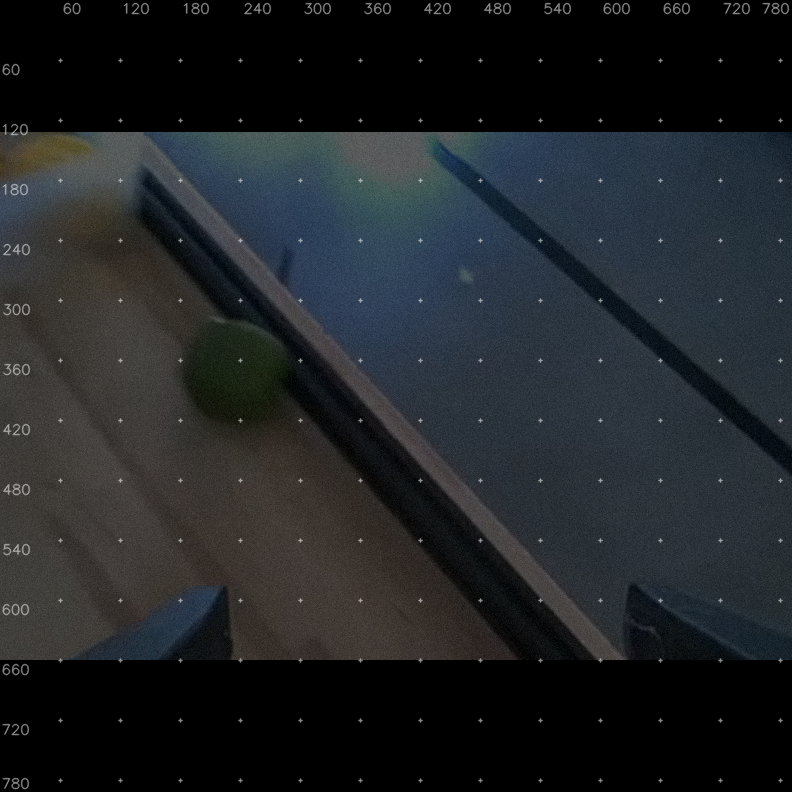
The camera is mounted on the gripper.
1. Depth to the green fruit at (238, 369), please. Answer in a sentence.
It's 354 mm away.
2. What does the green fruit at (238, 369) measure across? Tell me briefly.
About 50 mm, judging by the image.
